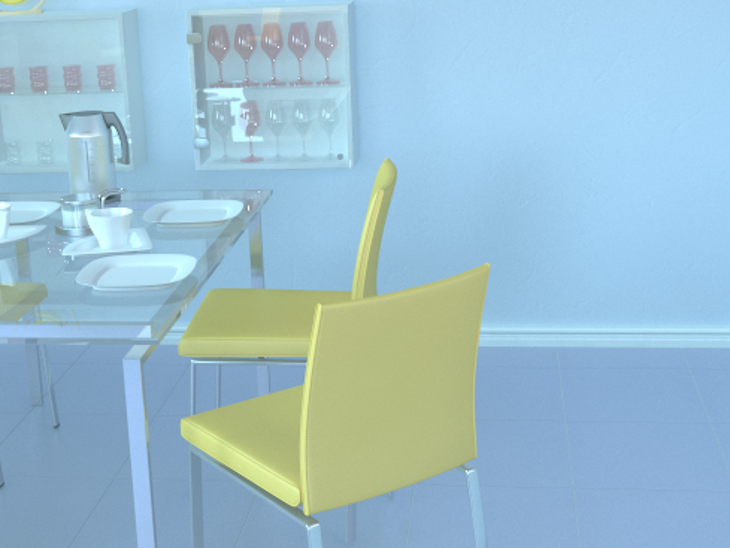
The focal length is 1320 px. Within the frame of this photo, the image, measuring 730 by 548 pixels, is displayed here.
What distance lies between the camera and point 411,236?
3881 millimetres

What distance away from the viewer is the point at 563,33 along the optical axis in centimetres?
368

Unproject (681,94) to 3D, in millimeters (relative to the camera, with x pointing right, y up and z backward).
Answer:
(872, 496, -3692)

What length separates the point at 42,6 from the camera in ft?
12.5

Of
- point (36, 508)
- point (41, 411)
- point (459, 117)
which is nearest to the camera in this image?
point (36, 508)

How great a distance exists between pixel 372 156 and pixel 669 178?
0.84 m

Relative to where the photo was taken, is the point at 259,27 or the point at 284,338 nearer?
the point at 284,338

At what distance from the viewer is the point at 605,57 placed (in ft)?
12.1

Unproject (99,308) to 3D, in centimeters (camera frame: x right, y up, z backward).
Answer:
(-49, -6, -242)

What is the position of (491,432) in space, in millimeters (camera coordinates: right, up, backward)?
(313, -391, -3322)

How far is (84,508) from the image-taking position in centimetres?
297

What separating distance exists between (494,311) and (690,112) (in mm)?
791

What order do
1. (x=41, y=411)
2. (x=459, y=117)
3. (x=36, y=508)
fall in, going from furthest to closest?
1. (x=459, y=117)
2. (x=41, y=411)
3. (x=36, y=508)

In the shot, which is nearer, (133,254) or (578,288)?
(133,254)

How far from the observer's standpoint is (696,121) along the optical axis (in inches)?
146

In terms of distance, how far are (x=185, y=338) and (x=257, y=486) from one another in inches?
26.5

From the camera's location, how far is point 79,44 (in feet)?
12.0

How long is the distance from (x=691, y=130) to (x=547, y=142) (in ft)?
1.30

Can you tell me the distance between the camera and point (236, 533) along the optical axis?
2832mm

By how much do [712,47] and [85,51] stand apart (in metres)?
1.73

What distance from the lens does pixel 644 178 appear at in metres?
3.77

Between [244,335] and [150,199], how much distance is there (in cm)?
58

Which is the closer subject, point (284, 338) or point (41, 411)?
point (284, 338)
